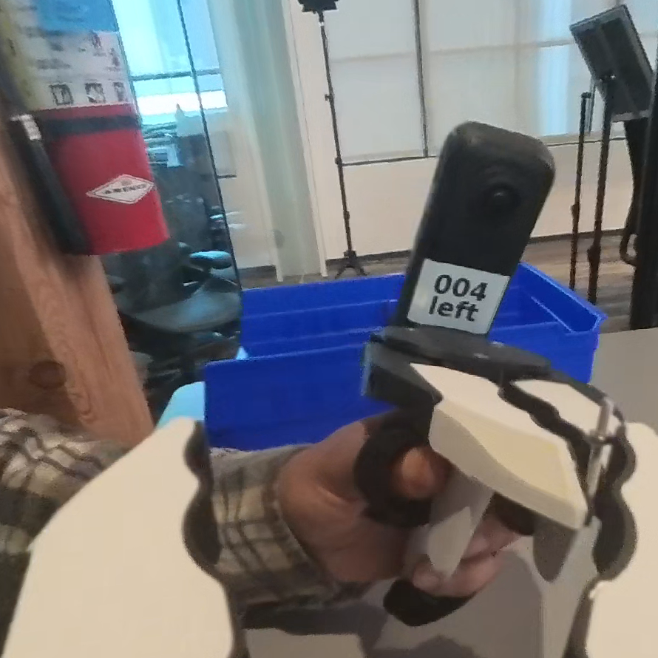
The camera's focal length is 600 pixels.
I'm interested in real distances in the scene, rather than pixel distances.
Query: How far is it from the spot at (144,29) over to the spot at (0,61)? Use a full sentence.
Result: The segment joining the spot at (144,29) and the spot at (0,61) has a length of 4411 millimetres.
Query: How far is it from the spot at (454,528) over to the spot at (108,611)? Use a full sentence.
Result: The segment joining the spot at (454,528) and the spot at (108,611) has a length of 118 millimetres.
Query: How far is it from the spot at (474,408) over to the spot at (285,227)? Use a full sentence.
Result: The segment joining the spot at (474,408) and the spot at (285,227) has a length of 4687 millimetres.
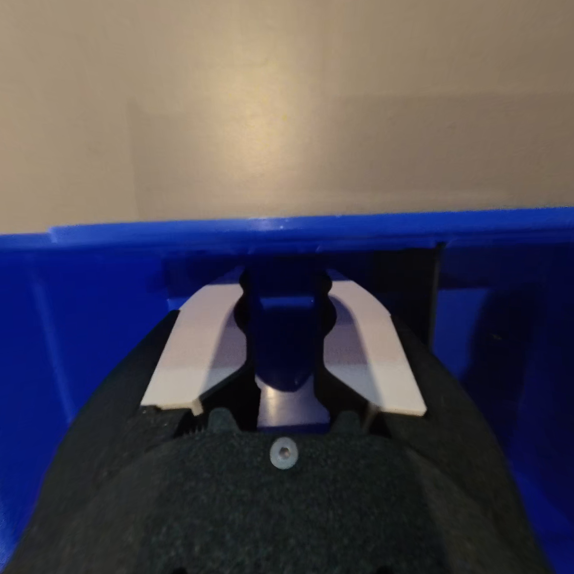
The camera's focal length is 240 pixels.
Query: How far is it from the spot at (513,293) over to the blue plastic bin at (77,310)? Use a full sentence.
Result: The segment joining the spot at (513,293) and the blue plastic bin at (77,310) has a length of 255 millimetres.
Query: How far is it from the spot at (302,342) over to the spot at (541,120)? Use a full sentence.
Result: The segment joining the spot at (302,342) and the spot at (541,120) has a length of 205 millimetres.
Query: How far is it from the spot at (343,242) over to the spot at (327,122)? Use a full sentence.
Result: The segment joining the spot at (343,242) and the spot at (327,122) has a length of 109 millimetres.
